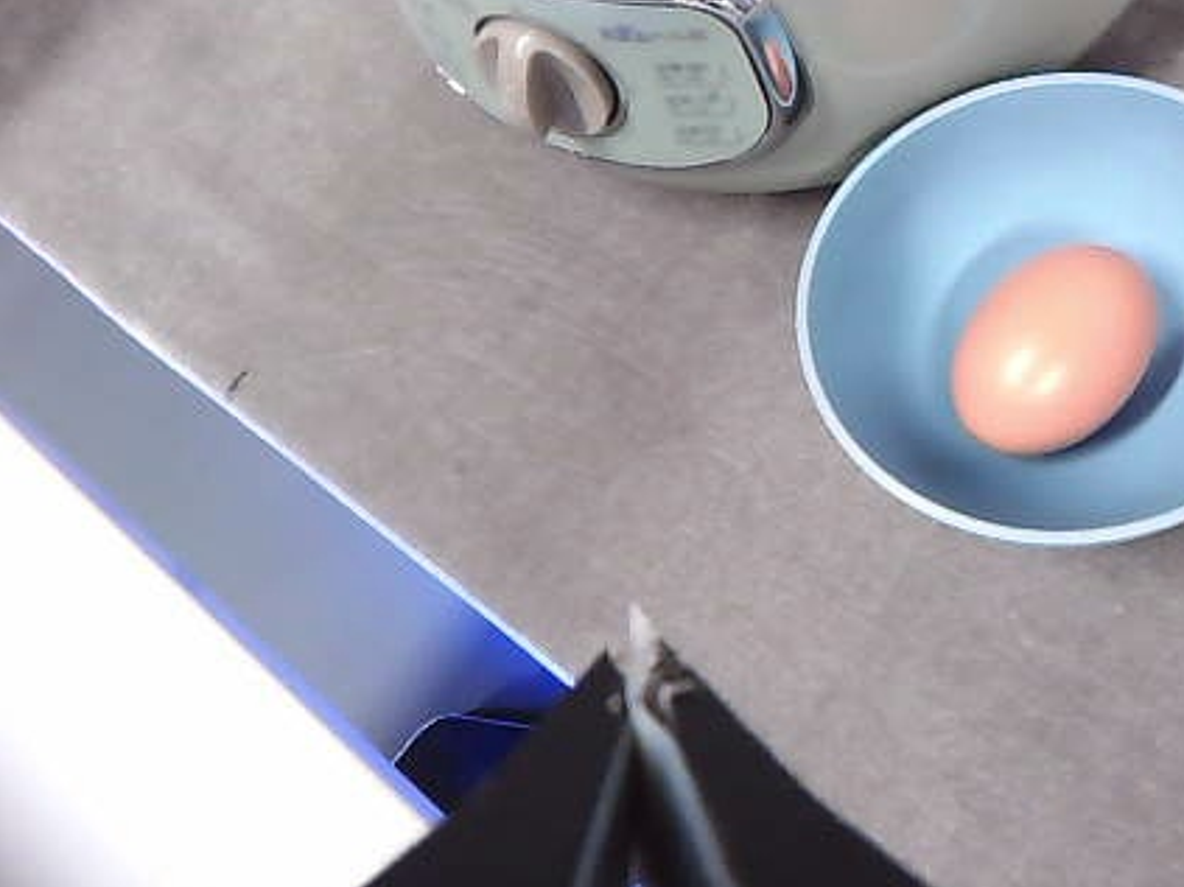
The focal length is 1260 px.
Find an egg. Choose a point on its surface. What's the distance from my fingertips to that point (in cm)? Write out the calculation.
Where the fingertips would meet: pixel (639, 679), depth ≈ 13.4 cm
Egg: pixel (1056, 348), depth ≈ 31.1 cm
Ahead = object depth - fingertip depth = 31.1 - 13.4 = 17.7 cm
Right of the fingertips ≈ 10.2 cm
Down from the fingertips ≈ -4.7 cm
Straight-line distance = sqrt(ahead^2 + right^2 + down^2) = sqrt(17.7^2 + 10.2^2 + (-4.7)^2) = 21.0 cm
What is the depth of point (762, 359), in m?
0.372
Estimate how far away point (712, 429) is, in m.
0.368
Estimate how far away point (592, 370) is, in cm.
38.6
